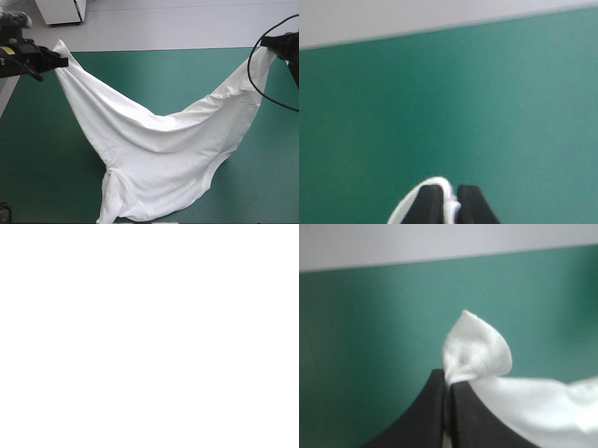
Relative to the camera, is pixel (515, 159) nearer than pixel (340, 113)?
yep
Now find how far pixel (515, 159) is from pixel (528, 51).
I'd say 10.7 centimeters.
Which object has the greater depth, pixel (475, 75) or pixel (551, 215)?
The more distant is pixel (475, 75).
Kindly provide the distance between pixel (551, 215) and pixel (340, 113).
Around 22.1 centimeters, point to point.
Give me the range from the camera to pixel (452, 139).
The depth is 34.4 centimeters.
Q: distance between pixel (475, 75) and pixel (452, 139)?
Roughly 6.7 centimeters.
